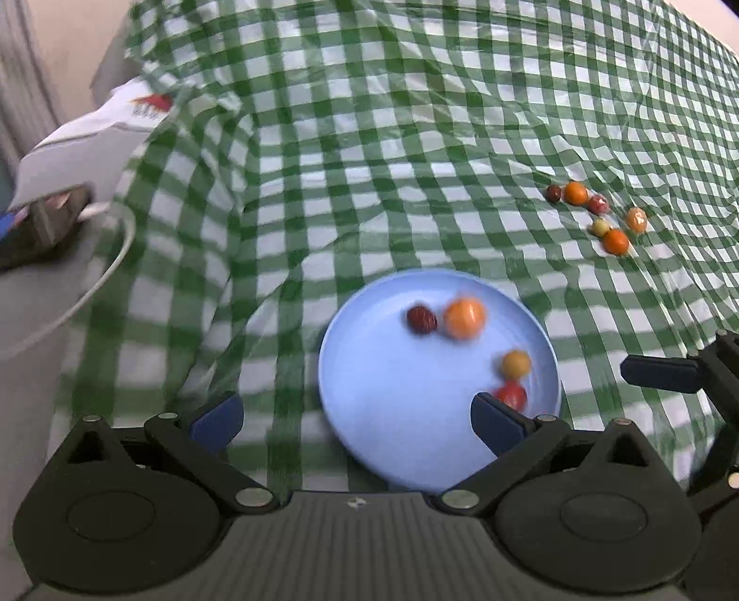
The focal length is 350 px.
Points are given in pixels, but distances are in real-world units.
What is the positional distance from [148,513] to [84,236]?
0.239 m

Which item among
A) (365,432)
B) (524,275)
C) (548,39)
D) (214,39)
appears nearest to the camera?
(365,432)

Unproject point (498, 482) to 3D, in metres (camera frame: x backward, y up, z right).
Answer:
(-0.063, -0.038, 0.027)

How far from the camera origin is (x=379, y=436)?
24.6 cm

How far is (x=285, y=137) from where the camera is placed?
19.31 inches

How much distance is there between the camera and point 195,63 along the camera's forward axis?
40.1 centimetres

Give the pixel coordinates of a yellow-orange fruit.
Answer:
(516, 363)

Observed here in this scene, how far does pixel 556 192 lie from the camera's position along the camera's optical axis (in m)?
0.433

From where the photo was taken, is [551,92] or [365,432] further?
[551,92]

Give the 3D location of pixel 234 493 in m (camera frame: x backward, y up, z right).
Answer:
(-0.058, -0.038, -0.026)

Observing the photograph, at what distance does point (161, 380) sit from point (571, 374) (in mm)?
333

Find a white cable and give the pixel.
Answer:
(101, 277)

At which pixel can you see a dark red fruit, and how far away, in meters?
(421, 318), 0.304 meters

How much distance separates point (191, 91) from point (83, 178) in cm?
14.3

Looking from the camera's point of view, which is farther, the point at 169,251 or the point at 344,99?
the point at 344,99

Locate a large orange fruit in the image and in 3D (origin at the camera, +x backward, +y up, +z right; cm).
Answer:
(465, 317), at (-29.1, -1.4, 8.2)

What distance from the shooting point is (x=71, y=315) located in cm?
14.6

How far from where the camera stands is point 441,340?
0.304m

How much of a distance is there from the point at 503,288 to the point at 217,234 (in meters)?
0.302

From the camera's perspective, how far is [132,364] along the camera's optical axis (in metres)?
0.188

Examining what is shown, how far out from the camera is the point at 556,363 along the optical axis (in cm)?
26.2
